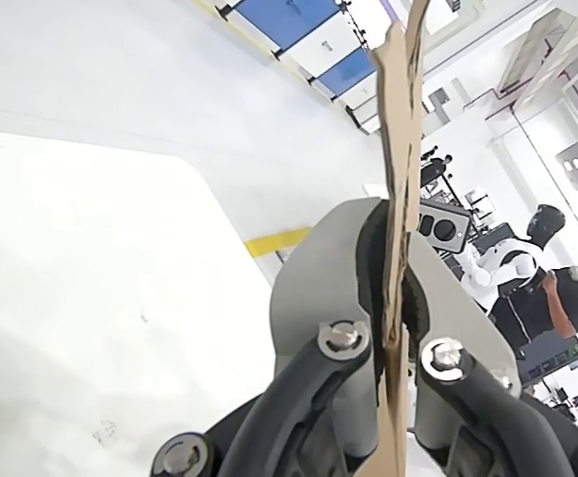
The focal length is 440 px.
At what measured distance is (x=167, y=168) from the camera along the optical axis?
735 millimetres

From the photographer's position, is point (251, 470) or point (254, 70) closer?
point (251, 470)

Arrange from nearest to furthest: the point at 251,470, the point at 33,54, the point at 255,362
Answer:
the point at 251,470, the point at 255,362, the point at 33,54

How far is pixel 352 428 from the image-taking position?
3.58 inches

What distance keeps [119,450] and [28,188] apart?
27.1cm

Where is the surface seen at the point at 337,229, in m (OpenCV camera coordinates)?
(0.013, -0.002, 0.116)

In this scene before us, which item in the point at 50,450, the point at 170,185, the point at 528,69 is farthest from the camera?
the point at 528,69

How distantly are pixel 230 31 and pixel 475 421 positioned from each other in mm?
4785

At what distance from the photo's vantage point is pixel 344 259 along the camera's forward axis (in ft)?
0.35

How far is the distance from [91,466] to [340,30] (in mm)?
5429

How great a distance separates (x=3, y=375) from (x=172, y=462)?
358 millimetres

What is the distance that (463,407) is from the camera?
73 mm

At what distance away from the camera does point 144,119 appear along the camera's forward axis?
2296 millimetres

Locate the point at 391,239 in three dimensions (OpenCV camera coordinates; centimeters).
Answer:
(2.5, 0.0, 10.8)

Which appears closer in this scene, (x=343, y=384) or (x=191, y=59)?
(x=343, y=384)

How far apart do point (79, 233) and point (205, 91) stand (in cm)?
277.5

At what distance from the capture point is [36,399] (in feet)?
1.25

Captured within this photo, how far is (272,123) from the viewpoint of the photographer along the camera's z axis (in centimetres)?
392.7

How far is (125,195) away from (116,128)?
160.1 centimetres

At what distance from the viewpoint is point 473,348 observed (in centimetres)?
8.6

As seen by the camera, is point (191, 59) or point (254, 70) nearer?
point (191, 59)

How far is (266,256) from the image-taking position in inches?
100.74

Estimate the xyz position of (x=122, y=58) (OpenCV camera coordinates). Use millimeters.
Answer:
(-829, -906, 2437)
